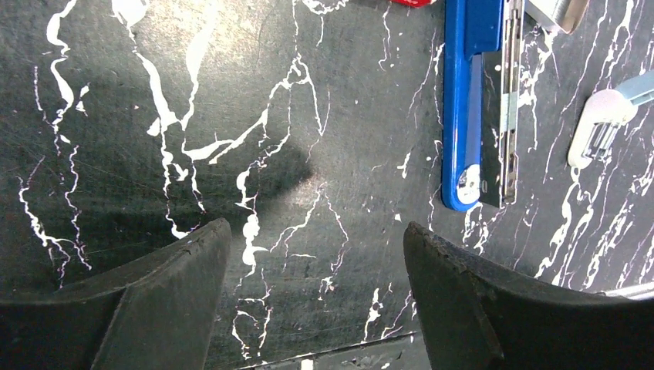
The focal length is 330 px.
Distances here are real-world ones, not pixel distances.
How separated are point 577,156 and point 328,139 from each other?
24.3cm

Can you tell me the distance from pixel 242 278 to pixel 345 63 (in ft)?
0.411

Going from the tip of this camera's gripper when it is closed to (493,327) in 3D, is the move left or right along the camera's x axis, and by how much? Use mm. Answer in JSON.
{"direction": "right", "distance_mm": 40}

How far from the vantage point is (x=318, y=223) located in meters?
0.191

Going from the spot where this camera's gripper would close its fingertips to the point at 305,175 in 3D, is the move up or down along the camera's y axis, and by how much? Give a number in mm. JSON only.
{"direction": "up", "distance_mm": 25}

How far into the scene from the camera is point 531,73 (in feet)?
0.780

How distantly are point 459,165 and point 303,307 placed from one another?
13.5 cm

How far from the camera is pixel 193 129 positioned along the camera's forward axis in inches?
5.78

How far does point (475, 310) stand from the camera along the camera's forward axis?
8.1 centimetres

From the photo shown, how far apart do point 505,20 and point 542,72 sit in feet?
0.321

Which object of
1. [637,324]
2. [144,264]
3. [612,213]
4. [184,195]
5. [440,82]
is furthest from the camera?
[612,213]

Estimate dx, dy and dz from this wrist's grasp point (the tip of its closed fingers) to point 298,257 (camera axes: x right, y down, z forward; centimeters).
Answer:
(-1.0, 2.2, 4.2)

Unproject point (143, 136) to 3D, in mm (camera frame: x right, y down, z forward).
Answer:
(-74, -22, 139)

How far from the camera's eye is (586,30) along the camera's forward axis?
0.826ft

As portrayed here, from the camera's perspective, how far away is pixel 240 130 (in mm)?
156

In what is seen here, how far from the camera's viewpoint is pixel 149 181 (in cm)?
14.5

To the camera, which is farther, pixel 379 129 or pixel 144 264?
pixel 379 129

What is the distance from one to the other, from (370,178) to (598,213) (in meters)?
0.305

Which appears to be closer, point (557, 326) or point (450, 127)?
point (557, 326)

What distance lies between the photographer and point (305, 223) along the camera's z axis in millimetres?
187

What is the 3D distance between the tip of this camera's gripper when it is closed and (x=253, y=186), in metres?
0.041

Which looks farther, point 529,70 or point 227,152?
point 529,70

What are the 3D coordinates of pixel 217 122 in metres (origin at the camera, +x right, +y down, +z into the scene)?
(-0.047, -0.030, 0.150)

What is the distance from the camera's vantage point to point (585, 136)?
0.916 ft

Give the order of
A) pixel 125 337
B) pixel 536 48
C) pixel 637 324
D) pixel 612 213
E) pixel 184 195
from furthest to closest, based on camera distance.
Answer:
pixel 612 213 → pixel 536 48 → pixel 184 195 → pixel 125 337 → pixel 637 324

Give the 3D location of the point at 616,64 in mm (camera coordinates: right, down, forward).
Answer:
(254, -106, 283)

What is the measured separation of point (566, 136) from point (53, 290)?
0.363 meters
